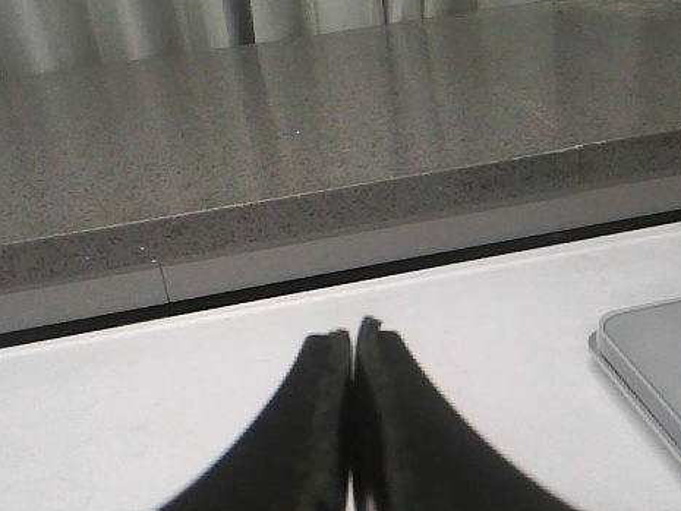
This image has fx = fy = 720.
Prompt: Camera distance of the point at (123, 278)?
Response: It's roughly 61.6 centimeters from the lens.

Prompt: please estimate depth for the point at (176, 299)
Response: 63.5 centimeters or so.

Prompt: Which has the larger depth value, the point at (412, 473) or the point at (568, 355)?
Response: It would be the point at (568, 355).

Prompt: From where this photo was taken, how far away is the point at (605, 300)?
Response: The depth is 58.0 centimeters.

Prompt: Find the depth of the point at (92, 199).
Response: The camera is 64.2 centimeters from the point at (92, 199).

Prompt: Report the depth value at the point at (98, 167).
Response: Roughly 71.2 centimeters from the viewpoint.

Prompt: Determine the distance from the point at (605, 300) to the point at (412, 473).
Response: Somewhere around 54.4 centimeters.

